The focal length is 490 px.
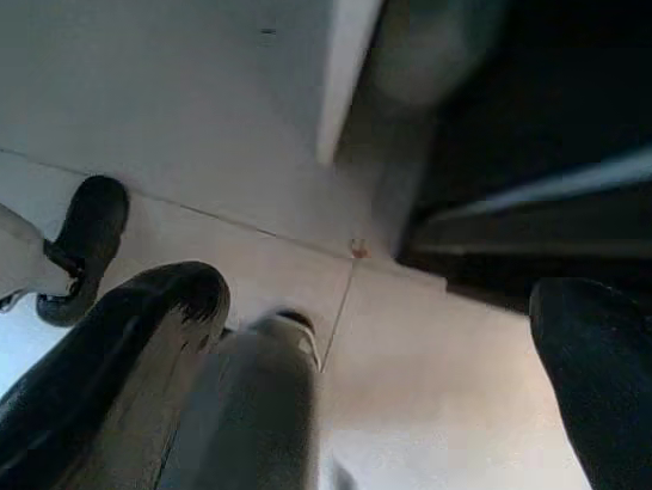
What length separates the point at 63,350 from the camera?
2.57 inches

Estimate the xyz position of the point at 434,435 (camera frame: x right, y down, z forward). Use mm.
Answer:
(143, 253, 636)

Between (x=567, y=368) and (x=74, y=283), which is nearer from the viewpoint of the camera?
(x=567, y=368)

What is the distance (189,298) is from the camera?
84 millimetres

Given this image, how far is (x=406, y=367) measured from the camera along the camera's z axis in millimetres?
635

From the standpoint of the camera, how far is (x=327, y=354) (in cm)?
63.0

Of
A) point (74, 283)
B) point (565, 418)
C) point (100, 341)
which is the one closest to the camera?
point (100, 341)

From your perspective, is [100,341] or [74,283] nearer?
[100,341]

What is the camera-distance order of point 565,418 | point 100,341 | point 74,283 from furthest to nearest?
point 74,283 > point 565,418 > point 100,341

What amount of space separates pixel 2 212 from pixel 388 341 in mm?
447

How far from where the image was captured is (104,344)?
0.063 metres

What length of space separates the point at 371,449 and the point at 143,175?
458 mm

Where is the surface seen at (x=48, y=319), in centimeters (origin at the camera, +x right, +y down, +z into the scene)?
(-31.5, 8.5, 55.1)

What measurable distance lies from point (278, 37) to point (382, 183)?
8.61 inches

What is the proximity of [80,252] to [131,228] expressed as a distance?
8.1cm

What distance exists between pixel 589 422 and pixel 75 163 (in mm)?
642

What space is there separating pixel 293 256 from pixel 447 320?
0.219m

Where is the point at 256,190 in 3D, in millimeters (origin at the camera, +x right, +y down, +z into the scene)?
(-88, -68, 612)

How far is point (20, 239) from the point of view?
1.286ft

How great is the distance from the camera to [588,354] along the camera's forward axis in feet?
0.255

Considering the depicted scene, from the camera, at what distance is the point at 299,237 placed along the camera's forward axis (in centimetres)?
62.0

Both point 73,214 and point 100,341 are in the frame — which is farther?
point 73,214

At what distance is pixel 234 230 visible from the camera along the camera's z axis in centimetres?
61.6
